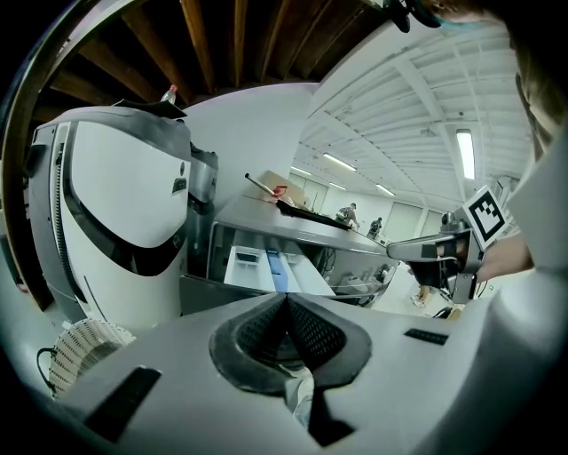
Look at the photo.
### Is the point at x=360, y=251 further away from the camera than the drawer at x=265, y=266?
Yes

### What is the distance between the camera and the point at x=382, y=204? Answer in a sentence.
From the lens, the point at x=382, y=204 is about 4673 millimeters away.

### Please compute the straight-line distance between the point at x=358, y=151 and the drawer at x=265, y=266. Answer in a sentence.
In the real scene, the point at x=358, y=151 and the drawer at x=265, y=266 are separated by 3717 millimeters, point to point.

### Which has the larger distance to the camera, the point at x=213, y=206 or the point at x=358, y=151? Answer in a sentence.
Looking at the point at x=213, y=206 and the point at x=358, y=151, the one further back is the point at x=358, y=151.

